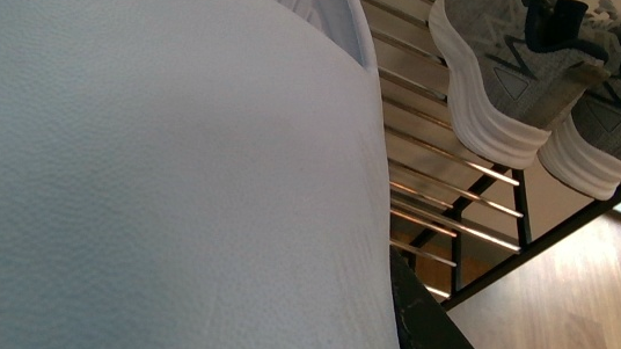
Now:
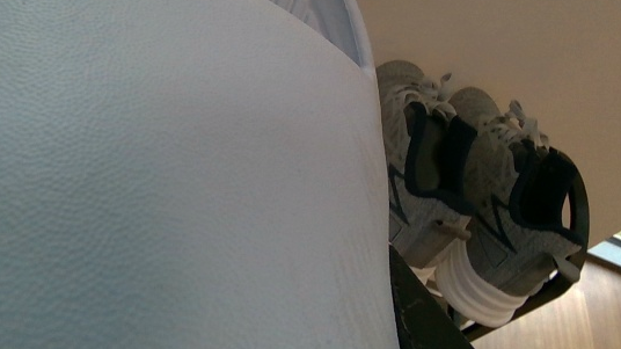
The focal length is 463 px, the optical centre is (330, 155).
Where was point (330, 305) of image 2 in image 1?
moved
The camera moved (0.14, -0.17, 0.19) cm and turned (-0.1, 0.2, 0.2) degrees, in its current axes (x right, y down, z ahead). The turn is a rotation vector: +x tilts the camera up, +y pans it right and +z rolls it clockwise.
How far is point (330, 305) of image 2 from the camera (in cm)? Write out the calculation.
Same point in image 1: it moved, so can't triangulate
Estimated depth: about 6.7 cm
